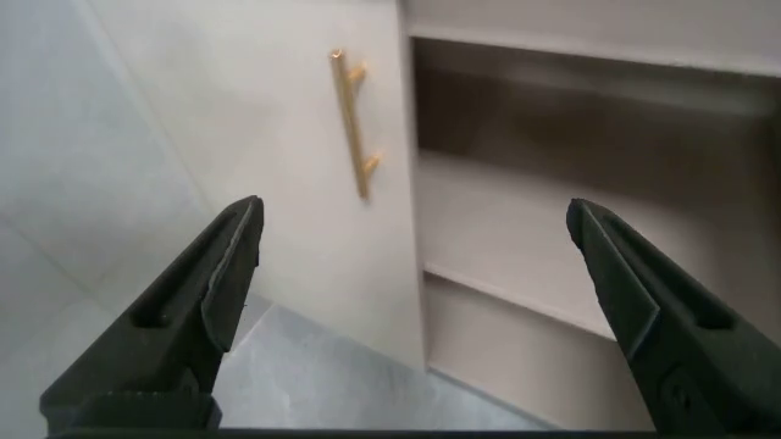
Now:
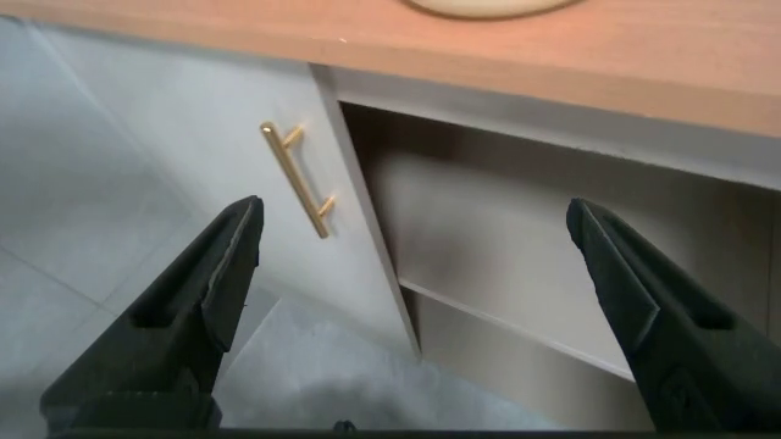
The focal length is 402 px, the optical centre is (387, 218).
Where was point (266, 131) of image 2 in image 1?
[334, 57]
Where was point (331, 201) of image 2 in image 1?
[375, 160]
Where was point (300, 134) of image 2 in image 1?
[362, 73]
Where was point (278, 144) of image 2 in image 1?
[343, 74]
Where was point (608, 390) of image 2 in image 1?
[623, 398]
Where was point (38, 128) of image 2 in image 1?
[51, 82]
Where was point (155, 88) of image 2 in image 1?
[197, 36]
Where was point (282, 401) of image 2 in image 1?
[268, 417]
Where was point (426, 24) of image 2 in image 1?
out of view
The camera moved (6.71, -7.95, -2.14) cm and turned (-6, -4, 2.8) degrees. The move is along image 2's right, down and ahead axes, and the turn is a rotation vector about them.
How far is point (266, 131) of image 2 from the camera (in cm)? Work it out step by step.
Same point in image 1: (334, 57)
Lens distortion: small
With the camera's turn undone = (334, 57) rotated by (6, 4, -2.8) degrees = (351, 10)
Disparity in y = 10 − 131 = -121 px
Pixels from centre = 10 − 218 = -208 px
Depth = (focal length × move down − pixels from centre × move ahead) / disparity = (402 × (-7.95) − (-208) × (-2.14)) / (-121) = (-3195.9 − 445.12) / (-121) = -3641.02 / (-121) = 30.1 cm
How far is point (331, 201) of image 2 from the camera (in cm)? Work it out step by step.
Same point in image 1: (375, 160)
Lens distortion: small
With the camera's turn undone = (375, 160) rotated by (6, 4, -2.8) degrees = (399, 116)
Disparity in y = 116 − 201 = -85 px
Pixels from centre = 116 − 218 = -102 px
Depth = (focal length × move down − pixels from centre × move ahead) / disparity = (402 × (-7.95) − (-102) × (-2.14)) / (-85) = (-3195.9 − 218.28) / (-85) = -3414.18 / (-85) = 40.2 cm
